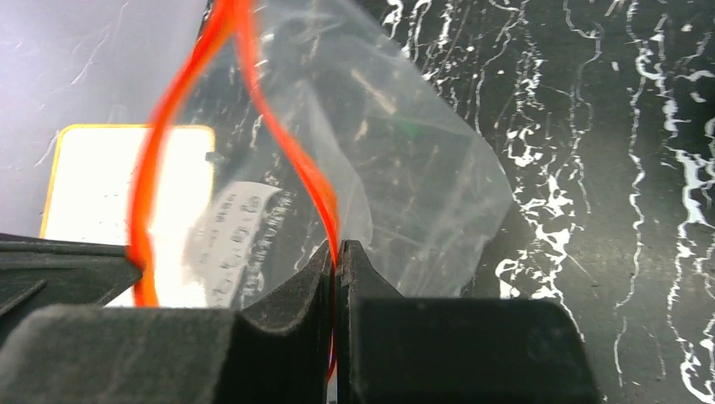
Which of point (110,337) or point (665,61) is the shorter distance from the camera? Point (110,337)
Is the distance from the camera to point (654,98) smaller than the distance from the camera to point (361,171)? Yes
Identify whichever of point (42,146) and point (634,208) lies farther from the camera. Point (42,146)
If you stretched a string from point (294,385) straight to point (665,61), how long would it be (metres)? 0.409 m
